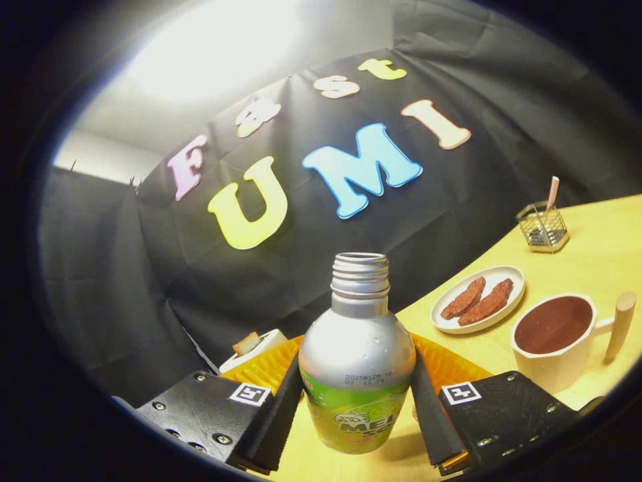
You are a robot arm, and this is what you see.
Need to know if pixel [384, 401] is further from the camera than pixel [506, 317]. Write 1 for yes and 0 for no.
0

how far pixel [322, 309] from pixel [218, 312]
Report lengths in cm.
42.0

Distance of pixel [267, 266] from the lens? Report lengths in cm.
71.3

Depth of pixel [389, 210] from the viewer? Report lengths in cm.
65.1

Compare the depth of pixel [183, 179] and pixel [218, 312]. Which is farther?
pixel [183, 179]

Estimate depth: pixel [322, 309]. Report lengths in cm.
66.4

